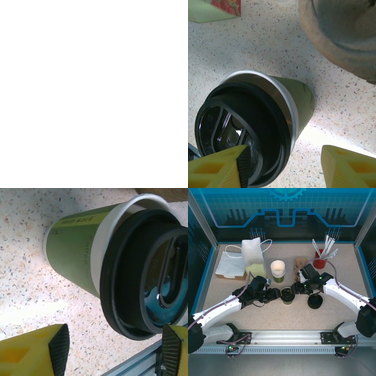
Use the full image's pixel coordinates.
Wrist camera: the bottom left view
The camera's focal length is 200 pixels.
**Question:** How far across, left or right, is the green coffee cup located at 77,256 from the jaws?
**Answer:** The lateral offset of the green coffee cup located at 77,256 from the gripper fingertips is 27 millimetres left.

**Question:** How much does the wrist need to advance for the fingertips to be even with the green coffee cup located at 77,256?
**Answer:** Along where the gripper points, the separation between its tips and the green coffee cup located at 77,256 is 58 millimetres.

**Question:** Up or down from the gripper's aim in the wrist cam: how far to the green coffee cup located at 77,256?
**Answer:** Relative to where the jaws point in the wrist view, the green coffee cup located at 77,256 is 12 millimetres up.

